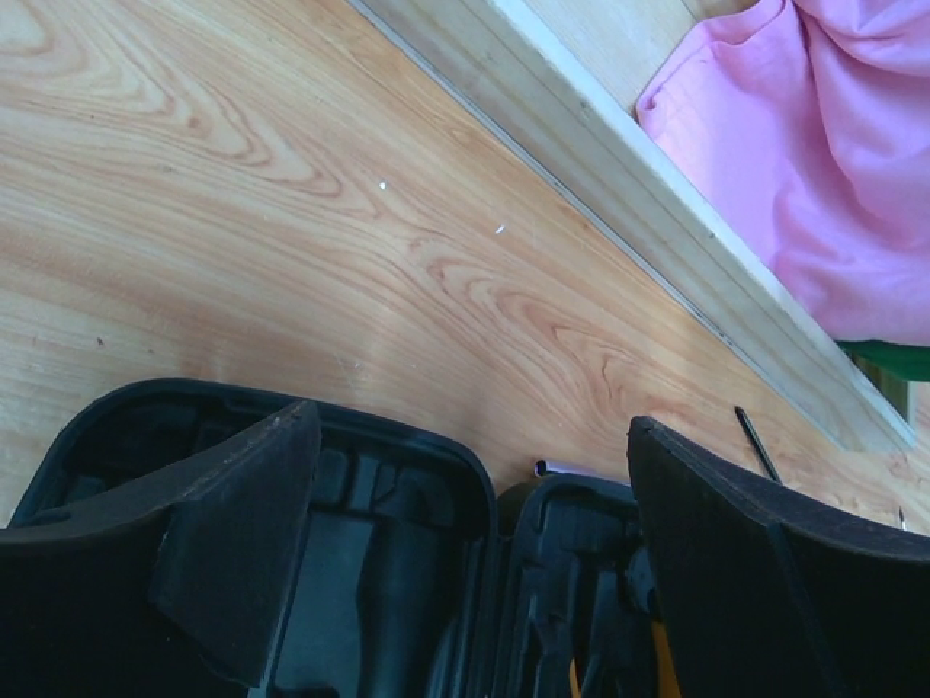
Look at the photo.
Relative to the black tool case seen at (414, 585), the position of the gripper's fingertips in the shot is higher.
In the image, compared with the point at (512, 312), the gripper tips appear lower.
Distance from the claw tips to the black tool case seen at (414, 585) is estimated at 8.9 cm.
